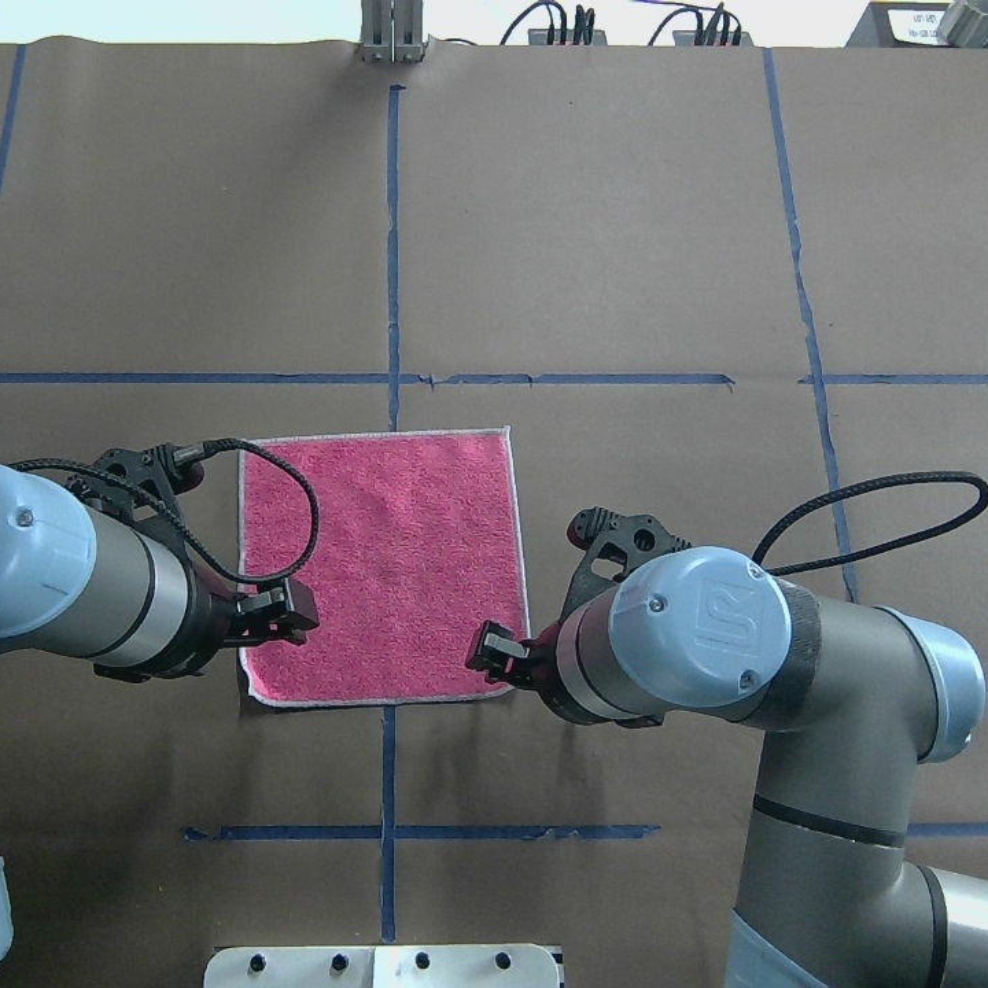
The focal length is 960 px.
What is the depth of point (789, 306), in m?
0.93
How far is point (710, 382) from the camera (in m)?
0.90
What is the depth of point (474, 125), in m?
1.00
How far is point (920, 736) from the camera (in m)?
0.49
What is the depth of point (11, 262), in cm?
93.7
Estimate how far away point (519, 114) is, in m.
1.01
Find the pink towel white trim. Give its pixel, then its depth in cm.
(417, 546), 83.7 cm
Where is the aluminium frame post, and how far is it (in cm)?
(391, 32), 99.1 cm
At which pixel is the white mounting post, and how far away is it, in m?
(382, 965), 0.688 m
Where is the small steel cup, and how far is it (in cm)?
(965, 24), 107.7 cm
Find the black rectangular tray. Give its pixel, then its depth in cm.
(883, 25), 110.8 cm
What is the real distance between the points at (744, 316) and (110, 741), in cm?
69.5
